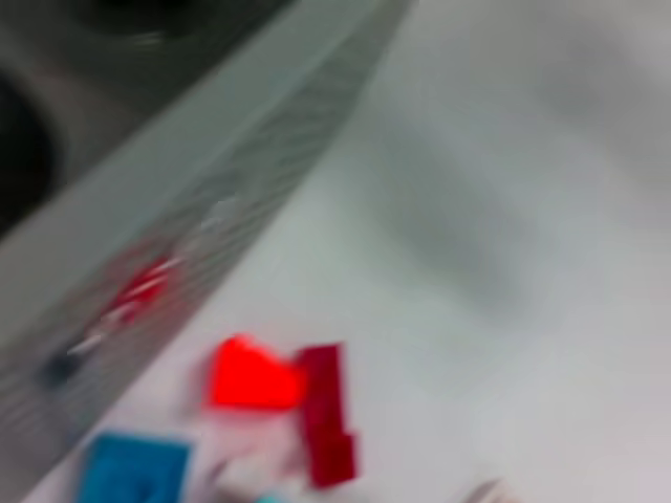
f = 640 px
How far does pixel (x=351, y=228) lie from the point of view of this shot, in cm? about 27.4 cm
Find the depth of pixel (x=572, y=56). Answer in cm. about 35.2 cm
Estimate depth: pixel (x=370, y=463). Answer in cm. about 23.7 cm
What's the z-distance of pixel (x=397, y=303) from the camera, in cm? about 26.6 cm
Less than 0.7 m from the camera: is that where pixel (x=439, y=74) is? yes
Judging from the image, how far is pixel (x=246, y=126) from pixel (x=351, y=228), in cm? about 18.0 cm
